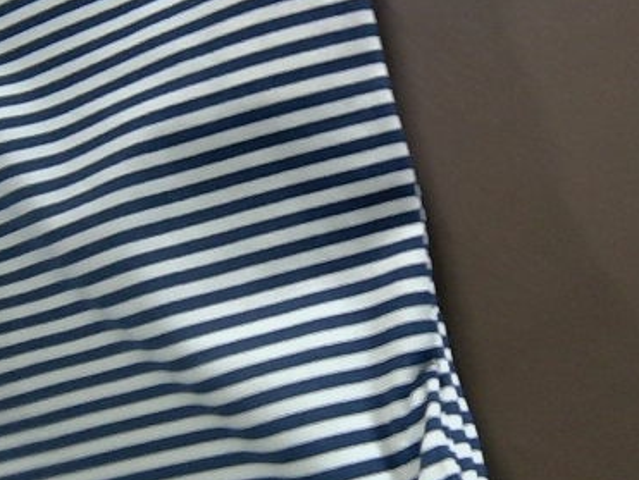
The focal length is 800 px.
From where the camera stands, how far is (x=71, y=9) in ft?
0.714

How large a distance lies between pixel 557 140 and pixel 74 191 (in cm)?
12.6

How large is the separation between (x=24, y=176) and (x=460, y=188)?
0.379 feet

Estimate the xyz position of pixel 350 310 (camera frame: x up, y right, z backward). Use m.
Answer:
(-0.018, 0.008, -0.201)

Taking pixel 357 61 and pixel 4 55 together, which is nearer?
pixel 357 61

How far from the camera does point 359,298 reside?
7.93 inches

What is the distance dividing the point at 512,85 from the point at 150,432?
128 mm

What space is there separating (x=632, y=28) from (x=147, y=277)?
139 mm

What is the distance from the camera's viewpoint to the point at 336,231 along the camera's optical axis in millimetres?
205

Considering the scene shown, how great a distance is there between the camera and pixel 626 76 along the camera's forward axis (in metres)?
0.192

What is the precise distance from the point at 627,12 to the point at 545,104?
31mm

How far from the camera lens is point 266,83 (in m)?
0.203

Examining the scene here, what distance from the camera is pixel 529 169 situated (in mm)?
198

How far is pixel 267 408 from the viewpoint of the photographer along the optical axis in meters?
0.200

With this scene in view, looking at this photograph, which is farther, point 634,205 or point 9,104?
point 9,104

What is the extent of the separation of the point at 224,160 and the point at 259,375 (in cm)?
5.6

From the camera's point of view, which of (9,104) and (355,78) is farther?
(9,104)

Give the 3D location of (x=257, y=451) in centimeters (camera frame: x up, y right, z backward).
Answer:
(-5.2, -1.5, -20.2)

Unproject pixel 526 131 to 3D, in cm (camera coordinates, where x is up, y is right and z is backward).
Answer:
(2.7, 5.2, -19.7)

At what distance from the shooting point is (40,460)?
0.721ft

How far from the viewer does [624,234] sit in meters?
0.197
